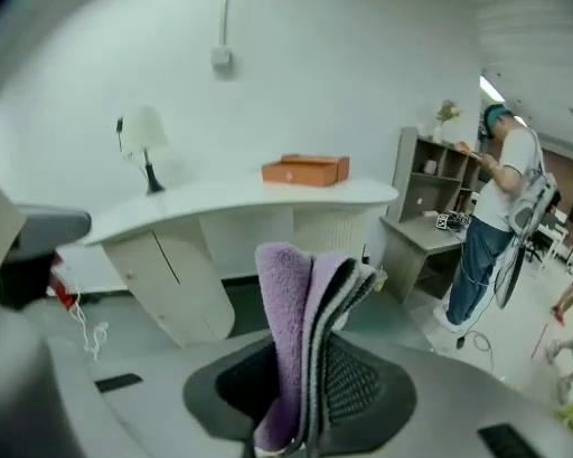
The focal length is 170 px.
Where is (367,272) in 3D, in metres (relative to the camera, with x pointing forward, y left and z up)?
(0.087, -0.045, -0.024)

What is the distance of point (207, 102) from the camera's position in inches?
27.48

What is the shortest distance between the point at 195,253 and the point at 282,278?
645 millimetres

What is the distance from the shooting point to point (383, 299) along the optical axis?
97.8cm

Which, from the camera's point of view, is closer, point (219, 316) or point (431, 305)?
point (219, 316)

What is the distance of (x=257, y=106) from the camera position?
0.743 meters

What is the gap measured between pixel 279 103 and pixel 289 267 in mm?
924

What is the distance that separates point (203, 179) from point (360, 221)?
79.0 centimetres

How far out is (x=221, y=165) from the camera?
0.849 meters

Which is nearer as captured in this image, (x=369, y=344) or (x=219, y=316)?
(x=369, y=344)

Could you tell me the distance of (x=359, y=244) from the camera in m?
0.548

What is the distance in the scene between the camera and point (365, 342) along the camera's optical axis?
0.071 metres

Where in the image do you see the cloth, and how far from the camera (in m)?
(292, 314), 0.077 m

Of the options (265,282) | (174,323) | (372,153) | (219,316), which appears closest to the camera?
(265,282)

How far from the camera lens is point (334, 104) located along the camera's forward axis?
0.769m

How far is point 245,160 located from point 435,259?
1.751 m

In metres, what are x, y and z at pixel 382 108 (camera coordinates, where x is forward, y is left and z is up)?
(0.788, -0.533, 0.709)

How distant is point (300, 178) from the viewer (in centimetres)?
52.2
